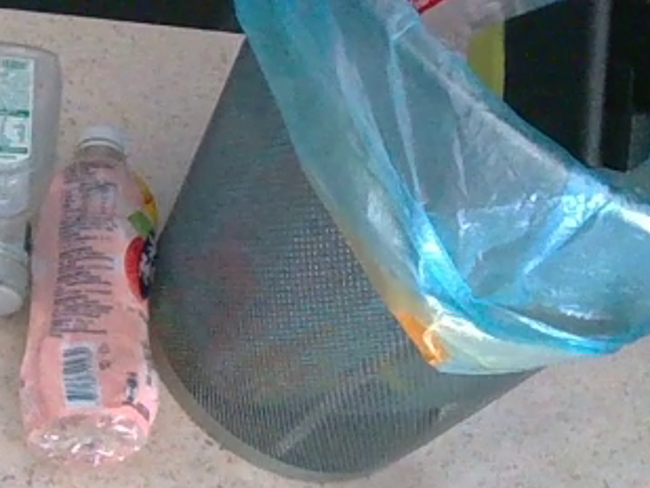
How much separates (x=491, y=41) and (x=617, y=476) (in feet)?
1.375

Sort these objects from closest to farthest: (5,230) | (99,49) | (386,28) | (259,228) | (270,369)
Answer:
1. (386,28)
2. (259,228)
3. (270,369)
4. (5,230)
5. (99,49)

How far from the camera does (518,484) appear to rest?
555 millimetres

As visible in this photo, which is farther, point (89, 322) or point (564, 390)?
point (564, 390)

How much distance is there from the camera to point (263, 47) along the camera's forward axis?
1.041 feet

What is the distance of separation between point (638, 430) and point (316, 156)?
0.460 metres

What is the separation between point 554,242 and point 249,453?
10.13 inches

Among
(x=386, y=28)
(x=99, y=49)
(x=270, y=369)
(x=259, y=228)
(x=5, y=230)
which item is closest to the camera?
(x=386, y=28)

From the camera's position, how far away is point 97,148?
49.7 cm

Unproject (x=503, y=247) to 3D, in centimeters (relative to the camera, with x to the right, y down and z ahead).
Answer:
(5.9, 0.1, 27.3)

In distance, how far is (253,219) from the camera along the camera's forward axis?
38.0 centimetres

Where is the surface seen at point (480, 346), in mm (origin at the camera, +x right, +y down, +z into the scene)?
(55, 36, 292)

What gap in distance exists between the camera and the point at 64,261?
44.0 cm

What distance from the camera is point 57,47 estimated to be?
0.604m

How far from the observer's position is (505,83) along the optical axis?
11.11 inches

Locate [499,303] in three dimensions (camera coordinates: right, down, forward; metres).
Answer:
(0.060, 0.021, 0.284)

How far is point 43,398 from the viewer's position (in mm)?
386

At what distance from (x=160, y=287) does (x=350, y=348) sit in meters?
0.142

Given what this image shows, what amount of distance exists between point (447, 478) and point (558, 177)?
32.3 cm

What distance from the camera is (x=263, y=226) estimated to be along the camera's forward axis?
37.4 cm

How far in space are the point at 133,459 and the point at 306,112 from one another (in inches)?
9.31

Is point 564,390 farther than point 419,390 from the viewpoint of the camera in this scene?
Yes
